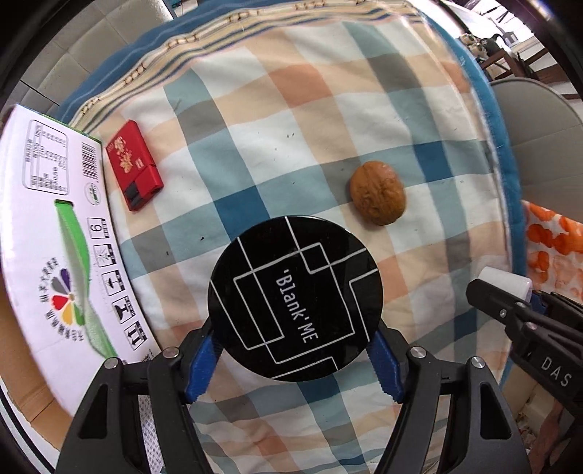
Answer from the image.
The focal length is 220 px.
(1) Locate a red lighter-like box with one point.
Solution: (133, 164)
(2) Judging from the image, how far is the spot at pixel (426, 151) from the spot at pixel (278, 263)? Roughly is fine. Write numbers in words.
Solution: twelve centimetres
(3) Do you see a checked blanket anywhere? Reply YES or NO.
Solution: YES
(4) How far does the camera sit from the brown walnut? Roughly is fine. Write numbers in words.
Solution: eleven centimetres
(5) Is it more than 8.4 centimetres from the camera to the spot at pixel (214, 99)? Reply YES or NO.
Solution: YES
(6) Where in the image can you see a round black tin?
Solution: (295, 296)
